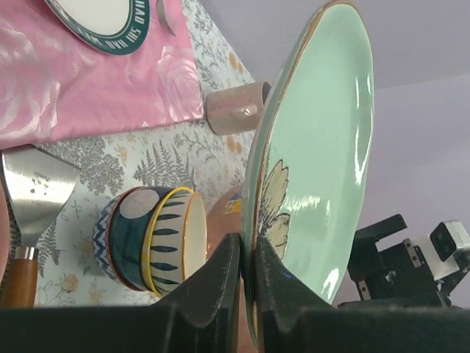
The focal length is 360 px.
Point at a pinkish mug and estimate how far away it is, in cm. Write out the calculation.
Location: (236, 109)
Opposite edges: (234, 87), (244, 131)
Apparent span = sqrt((244 - 234)^2 + (131 - 87)^2) = 45 px
Real span: about 8.1 cm
Distance = focal length * real span / apparent span = 360 * 8.1 / 45 = 64.8 cm
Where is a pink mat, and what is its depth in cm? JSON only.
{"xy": [48, 85], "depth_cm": 33.7}
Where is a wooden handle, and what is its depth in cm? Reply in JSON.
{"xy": [21, 280], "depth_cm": 30.5}
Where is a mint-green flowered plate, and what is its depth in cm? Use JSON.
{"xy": [324, 140], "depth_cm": 20.0}
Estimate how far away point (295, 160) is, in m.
0.179
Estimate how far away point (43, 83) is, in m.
0.334
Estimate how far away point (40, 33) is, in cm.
34.3
